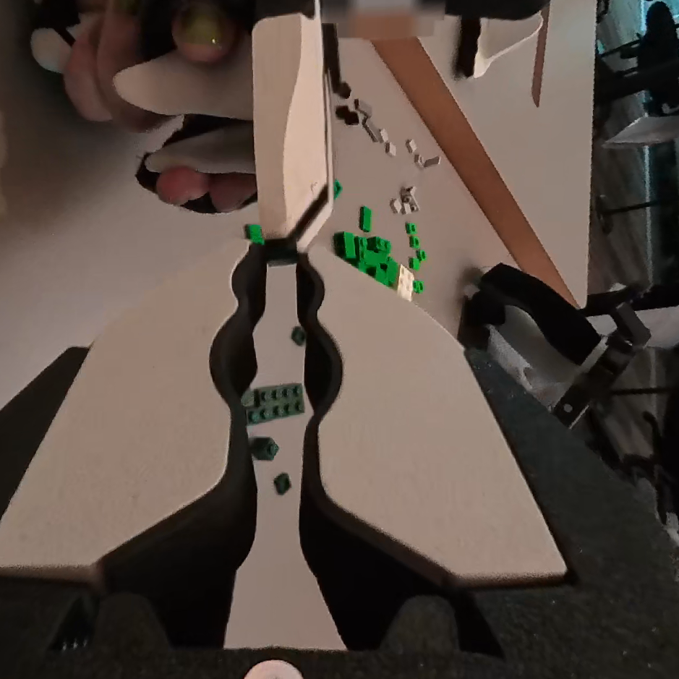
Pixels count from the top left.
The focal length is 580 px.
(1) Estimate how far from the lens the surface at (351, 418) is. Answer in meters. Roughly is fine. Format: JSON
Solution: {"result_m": 0.08}
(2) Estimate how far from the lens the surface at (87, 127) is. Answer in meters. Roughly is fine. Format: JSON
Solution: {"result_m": 0.22}
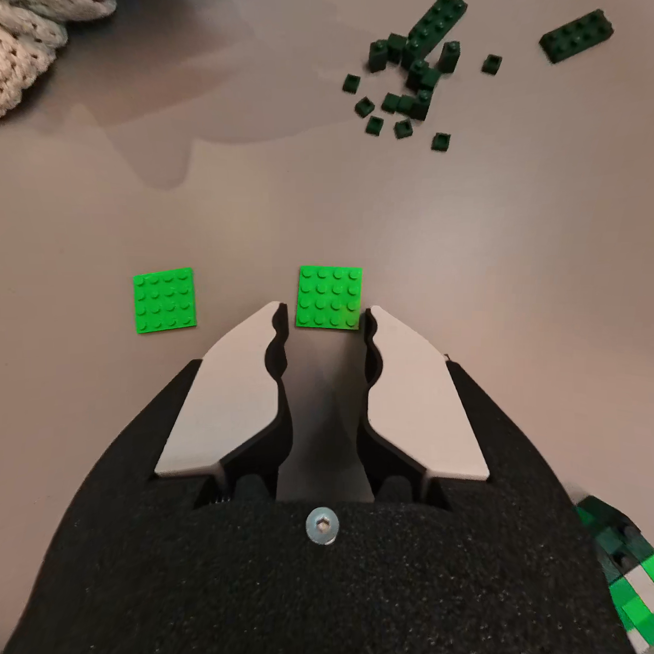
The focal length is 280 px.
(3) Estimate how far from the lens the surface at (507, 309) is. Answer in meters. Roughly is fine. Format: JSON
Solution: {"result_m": 0.14}
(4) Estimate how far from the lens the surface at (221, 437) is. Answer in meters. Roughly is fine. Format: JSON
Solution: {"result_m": 0.07}
